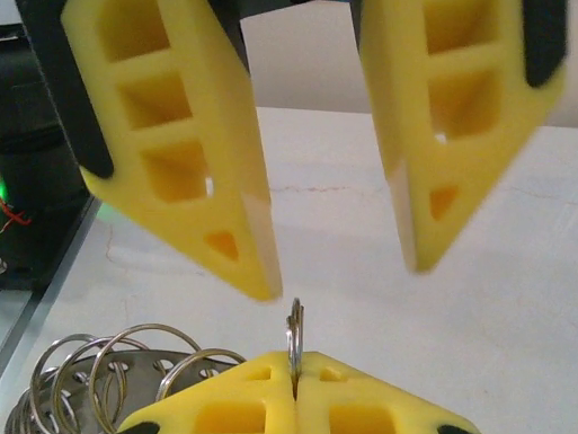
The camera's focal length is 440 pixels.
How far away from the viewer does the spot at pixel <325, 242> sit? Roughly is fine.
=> 38 cm
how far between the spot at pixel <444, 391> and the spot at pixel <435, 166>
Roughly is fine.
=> 24 cm
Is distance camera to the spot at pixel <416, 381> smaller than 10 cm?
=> no
